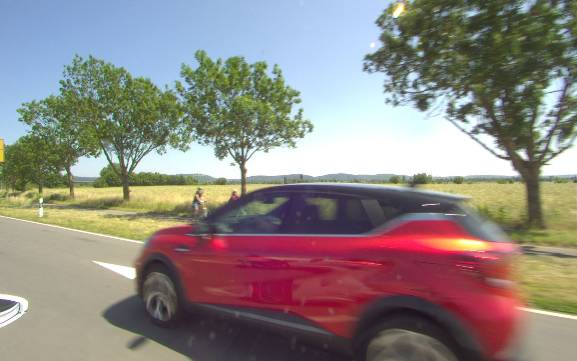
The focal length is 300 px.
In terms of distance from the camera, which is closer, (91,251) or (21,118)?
(91,251)

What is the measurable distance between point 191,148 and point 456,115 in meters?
23.0

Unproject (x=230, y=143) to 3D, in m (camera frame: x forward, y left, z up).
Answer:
(19.85, 3.93, 2.74)

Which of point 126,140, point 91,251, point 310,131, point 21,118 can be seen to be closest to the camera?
point 91,251

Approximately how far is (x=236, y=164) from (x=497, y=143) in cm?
1379

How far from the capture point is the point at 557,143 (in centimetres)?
1034

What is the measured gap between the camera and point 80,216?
53.1 ft

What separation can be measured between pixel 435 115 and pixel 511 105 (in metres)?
3.88

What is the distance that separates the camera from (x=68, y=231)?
410 inches

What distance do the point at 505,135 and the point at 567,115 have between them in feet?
7.68

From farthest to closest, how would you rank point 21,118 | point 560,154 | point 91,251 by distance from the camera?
point 21,118 → point 560,154 → point 91,251

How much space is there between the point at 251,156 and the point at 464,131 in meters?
11.9

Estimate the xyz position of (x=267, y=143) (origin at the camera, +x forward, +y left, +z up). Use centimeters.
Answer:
(1940, 141, 270)

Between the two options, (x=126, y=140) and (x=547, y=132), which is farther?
(x=126, y=140)

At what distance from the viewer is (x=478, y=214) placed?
203cm

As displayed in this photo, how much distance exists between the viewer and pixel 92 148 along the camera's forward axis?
3460 centimetres

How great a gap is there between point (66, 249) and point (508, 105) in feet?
45.4

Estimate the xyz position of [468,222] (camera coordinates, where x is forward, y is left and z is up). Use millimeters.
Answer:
(2111, -1289, -250)

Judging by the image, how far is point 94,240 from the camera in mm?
8648

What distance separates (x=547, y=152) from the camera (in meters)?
10.2

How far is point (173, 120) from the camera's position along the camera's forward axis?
2655cm

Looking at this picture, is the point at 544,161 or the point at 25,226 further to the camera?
the point at 25,226

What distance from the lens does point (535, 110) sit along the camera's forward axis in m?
10.0
